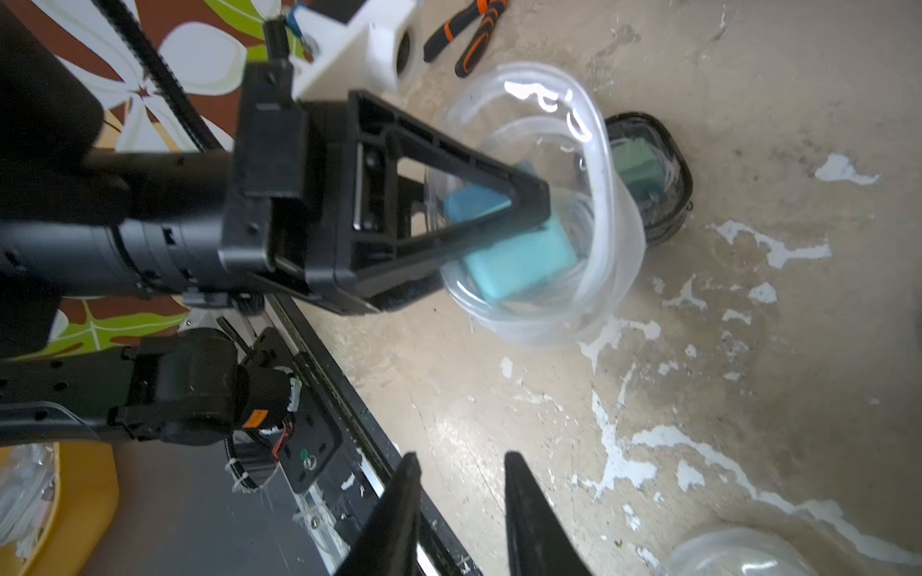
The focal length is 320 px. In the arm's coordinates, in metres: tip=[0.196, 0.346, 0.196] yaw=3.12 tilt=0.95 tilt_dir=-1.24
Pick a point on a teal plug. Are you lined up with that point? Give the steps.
Teal plug: pixel (519, 259)
Where the gripper would land if it went straight down: (565, 449)
Error right in the image ≈ 0.018 m, ignoring height (the point only appears left of the landing spot because of the viewpoint)
Error up in the image ≈ 0.068 m
Image right, in the arm's axes = (cos(yaw), sin(yaw)) = (cos(3.12), sin(3.12)) = (-1.000, 0.022)
Image up, in the arm's axes = (-sin(yaw), cos(yaw)) = (-0.022, -1.000)
Move = error right * image right + error up * image up = 0.018 * (-1.000, 0.022) + 0.068 * (-0.022, -1.000) = (-0.019, -0.068) m
New position = tip + move = (0.196, 0.346) + (-0.019, -0.068) = (0.177, 0.278) m
Length of the move = sqrt((-0.019)^2 + (-0.068)^2) = 0.071 m
Lined up (within 0.02 m)? 0.071 >= 0.02, so no
